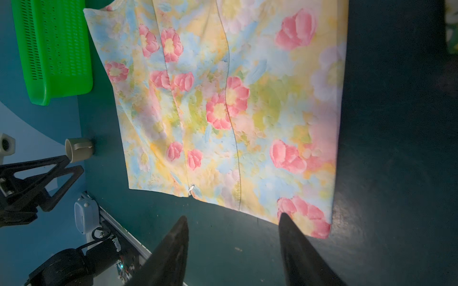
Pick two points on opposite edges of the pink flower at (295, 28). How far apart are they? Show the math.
Physical span ≈ 3.2 cm
Edges: (281, 22), (312, 36)
Span in the image = √((312 − 281)² + (36 − 22)²) = 34 px
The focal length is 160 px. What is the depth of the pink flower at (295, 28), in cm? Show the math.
Depth = focal length × physical span ÷ span in the image = 160 × 3.2 ÷ 34 = 15.1 cm
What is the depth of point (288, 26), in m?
0.152
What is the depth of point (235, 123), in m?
0.193
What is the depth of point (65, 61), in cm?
37.8
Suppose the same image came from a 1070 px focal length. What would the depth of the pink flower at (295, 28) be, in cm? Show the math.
Depth = focal length × physical span ÷ span in the image = 1070 × 3.2 ÷ 34 = 100.7 cm
